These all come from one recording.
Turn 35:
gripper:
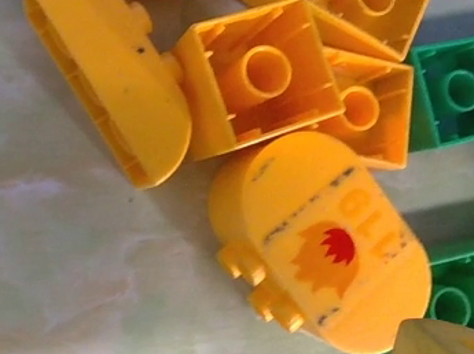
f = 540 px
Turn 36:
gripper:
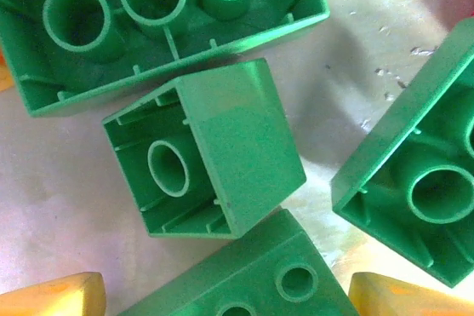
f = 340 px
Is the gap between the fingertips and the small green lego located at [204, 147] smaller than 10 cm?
Yes.
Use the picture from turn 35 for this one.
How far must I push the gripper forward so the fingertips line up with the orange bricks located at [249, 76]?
6.4 cm.
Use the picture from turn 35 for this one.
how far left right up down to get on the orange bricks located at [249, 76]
2.1 cm to the right, then 1.9 cm up.
